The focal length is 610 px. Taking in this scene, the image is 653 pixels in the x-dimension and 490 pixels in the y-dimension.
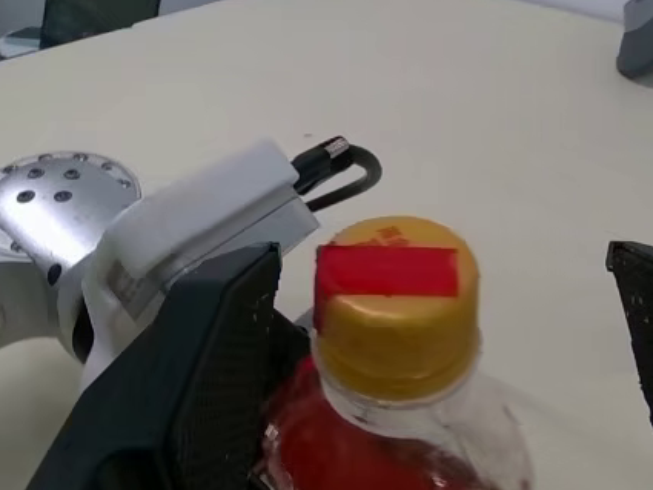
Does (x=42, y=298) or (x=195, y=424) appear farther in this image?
(x=42, y=298)

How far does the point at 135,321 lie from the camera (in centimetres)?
13.6

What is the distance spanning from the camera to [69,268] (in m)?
0.184

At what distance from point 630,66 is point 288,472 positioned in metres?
0.487

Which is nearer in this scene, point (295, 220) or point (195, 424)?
point (195, 424)

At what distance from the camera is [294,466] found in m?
0.127

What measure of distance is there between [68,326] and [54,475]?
0.467ft

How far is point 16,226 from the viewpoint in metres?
0.196

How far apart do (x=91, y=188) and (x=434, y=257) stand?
0.148m

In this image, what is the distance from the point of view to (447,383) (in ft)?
0.322

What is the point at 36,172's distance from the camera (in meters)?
0.212

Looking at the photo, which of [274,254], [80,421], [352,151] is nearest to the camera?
[80,421]

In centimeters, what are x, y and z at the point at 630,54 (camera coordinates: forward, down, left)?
(47.5, -16.1, -25.7)

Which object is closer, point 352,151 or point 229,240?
point 229,240

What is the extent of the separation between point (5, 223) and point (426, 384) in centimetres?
15.8

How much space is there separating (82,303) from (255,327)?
0.357 feet

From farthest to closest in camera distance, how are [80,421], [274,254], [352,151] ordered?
[352,151]
[274,254]
[80,421]

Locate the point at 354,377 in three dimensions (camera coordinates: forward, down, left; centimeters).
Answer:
(9.7, 2.1, -0.5)

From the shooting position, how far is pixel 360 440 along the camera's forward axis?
4.57 inches

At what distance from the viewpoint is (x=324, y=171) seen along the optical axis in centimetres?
16.3

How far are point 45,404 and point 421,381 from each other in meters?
0.227

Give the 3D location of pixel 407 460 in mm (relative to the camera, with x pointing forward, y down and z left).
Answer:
(114, 40, -15)

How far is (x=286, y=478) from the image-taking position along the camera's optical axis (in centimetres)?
12.9
